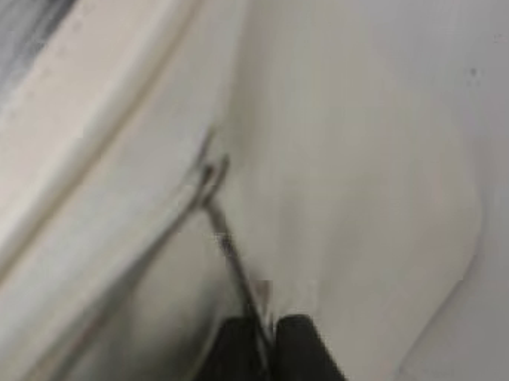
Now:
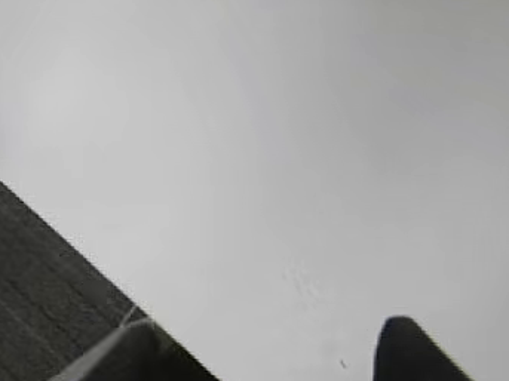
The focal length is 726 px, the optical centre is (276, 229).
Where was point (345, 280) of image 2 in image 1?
out of view
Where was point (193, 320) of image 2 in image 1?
out of view
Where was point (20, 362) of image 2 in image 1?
out of view
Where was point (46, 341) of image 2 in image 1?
out of view
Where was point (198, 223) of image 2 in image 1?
out of view
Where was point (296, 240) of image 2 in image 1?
out of view
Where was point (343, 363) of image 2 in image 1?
out of view
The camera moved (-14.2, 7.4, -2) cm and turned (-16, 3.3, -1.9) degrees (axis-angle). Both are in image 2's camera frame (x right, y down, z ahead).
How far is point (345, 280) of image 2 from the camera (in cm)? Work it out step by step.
Match in image 1: out of view, so can't triangulate
Depth ~ 27.4 cm
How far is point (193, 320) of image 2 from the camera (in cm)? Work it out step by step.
Match in image 1: out of view, so can't triangulate
Depth ~ 29.7 cm
